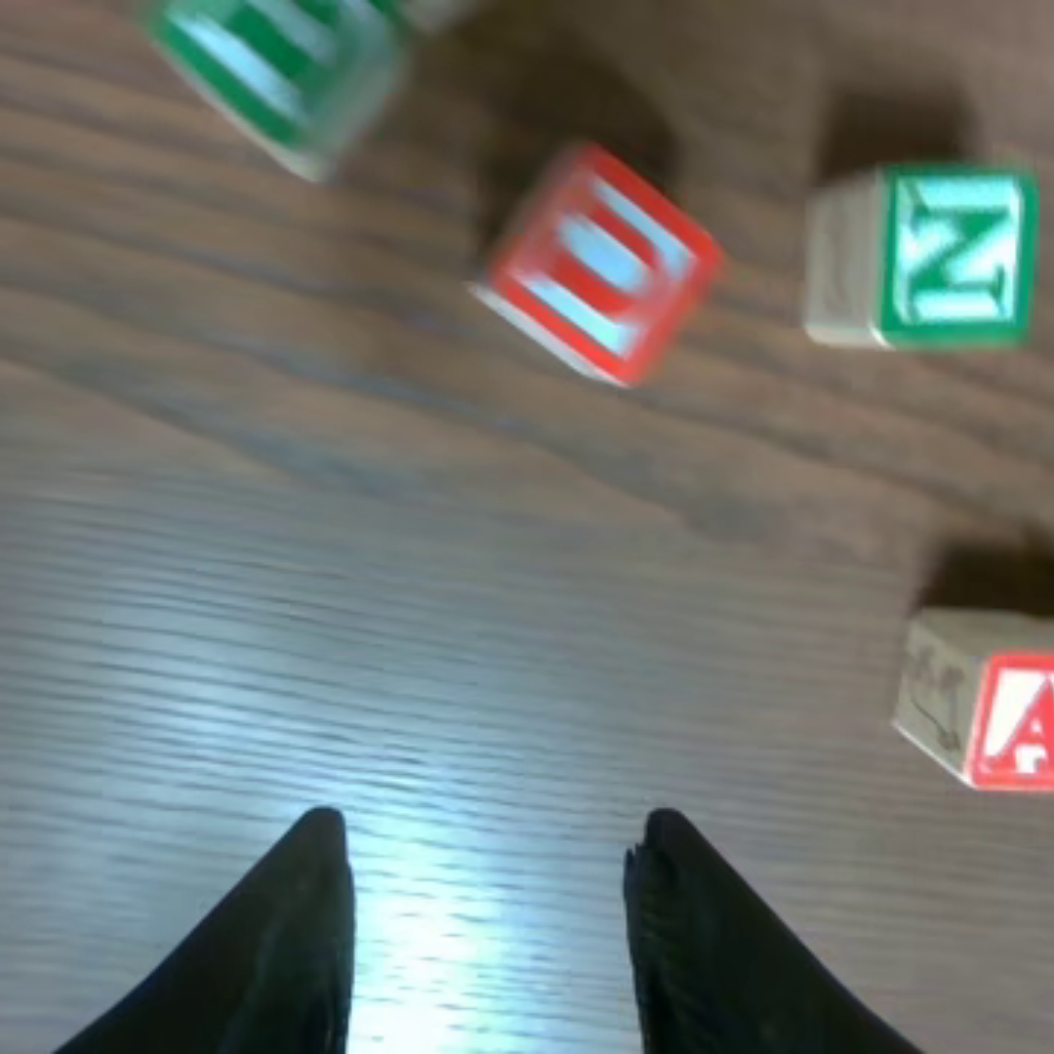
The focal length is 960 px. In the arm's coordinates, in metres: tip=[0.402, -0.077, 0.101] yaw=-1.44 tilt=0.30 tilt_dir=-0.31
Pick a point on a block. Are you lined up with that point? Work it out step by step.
Block: at (604, 262)
Going straight down, the gripper lands at: (414, 590)
Error right in the picture ≈ 0.031 m
Error up in the picture ≈ 0.066 m
Picture right, in the arm's axes = (cos(yaw), sin(yaw)) = (cos(-1.44), sin(-1.44)) = (0.130, -0.991)
Picture up, in the arm's axes = (-sin(yaw), cos(yaw)) = (0.991, 0.130)
Move = error right · picture right + error up · picture up = 0.031 · (0.130, -0.991) + 0.066 · (0.991, 0.130) = (0.069, -0.022) m
Goal = tip + move = (0.402, -0.077) + (0.069, -0.022) = (0.471, -0.099) m
Length of the move = √(0.069² + (-0.022)²) = 0.072 m
Lined up (within 0.02 m)? 0.072 ≥ 0.02, so no
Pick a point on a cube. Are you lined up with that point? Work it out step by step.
Cube: at (923, 232)
Going straight down, the gripper lands at: (414, 590)
Error right in the picture ≈ 0.088 m
Error up in the picture ≈ 0.072 m
Picture right, in the arm's axes = (cos(yaw), sin(yaw)) = (cos(-1.44), sin(-1.44)) = (0.130, -0.991)
Picture up, in the arm's axes = (-sin(yaw), cos(yaw)) = (0.991, 0.130)
Move = error right · picture right + error up · picture up = 0.088 · (0.130, -0.991) + 0.072 · (0.991, 0.130) = (0.083, -0.078) m
Goal = tip + move = (0.402, -0.077) + (0.083, -0.078) = (0.485, -0.155) m
Length of the move = √(0.083² + (-0.078)²) = 0.114 m
Lined up (within 0.02 m)? 0.114 ≥ 0.02, so no
